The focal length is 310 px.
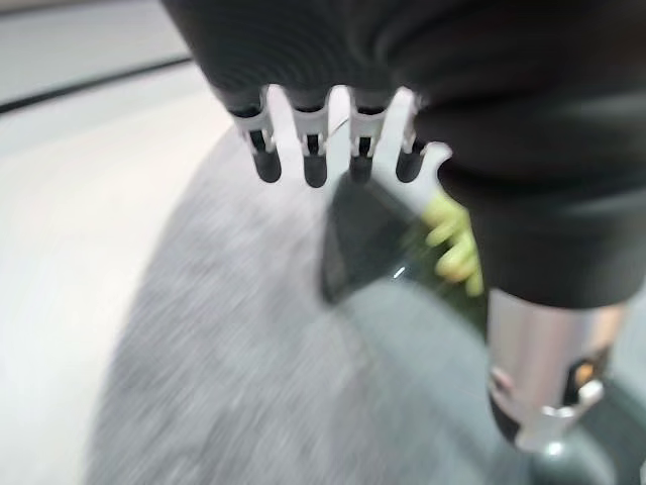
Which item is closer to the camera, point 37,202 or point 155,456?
point 155,456

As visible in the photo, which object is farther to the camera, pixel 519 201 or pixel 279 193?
pixel 279 193

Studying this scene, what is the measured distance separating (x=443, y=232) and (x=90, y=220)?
2.457 ft

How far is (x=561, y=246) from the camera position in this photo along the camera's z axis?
60 millimetres

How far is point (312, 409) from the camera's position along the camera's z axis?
23.44 inches

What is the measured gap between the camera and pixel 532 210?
2.16 inches

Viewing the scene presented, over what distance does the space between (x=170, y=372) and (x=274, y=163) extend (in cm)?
58.4

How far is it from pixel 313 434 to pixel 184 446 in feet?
0.71

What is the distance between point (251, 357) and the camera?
622mm

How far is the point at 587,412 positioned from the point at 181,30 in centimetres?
44.4

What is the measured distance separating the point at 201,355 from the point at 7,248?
46.0 cm

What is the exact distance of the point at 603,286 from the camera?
0.330 ft

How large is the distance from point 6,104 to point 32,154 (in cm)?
17.1

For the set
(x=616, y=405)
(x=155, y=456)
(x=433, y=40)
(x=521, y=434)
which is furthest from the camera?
(x=155, y=456)

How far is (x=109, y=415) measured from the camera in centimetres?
52.2

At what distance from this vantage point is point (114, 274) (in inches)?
25.75

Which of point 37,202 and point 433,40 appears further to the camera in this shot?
point 37,202

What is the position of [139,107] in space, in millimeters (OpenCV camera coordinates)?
(-557, -447, 927)

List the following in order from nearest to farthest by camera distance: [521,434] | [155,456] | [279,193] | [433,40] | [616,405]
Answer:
1. [433,40]
2. [521,434]
3. [616,405]
4. [155,456]
5. [279,193]

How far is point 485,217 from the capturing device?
0.07m

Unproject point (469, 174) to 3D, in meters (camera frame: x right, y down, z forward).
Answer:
(0.030, -0.018, 0.067)

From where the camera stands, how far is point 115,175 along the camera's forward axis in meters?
0.78

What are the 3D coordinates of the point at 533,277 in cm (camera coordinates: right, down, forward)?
(7.0, 0.6, 10.8)
